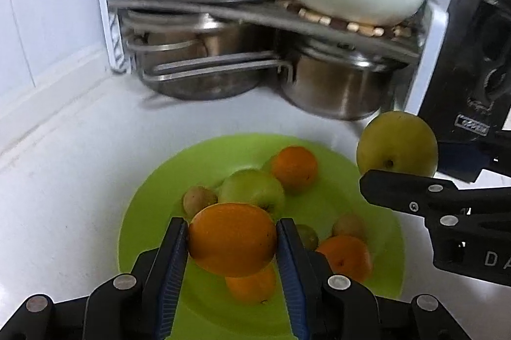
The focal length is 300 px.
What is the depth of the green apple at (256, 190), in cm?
22.0
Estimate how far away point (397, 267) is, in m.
0.189
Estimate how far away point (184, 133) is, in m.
0.333
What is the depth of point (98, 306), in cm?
6.3
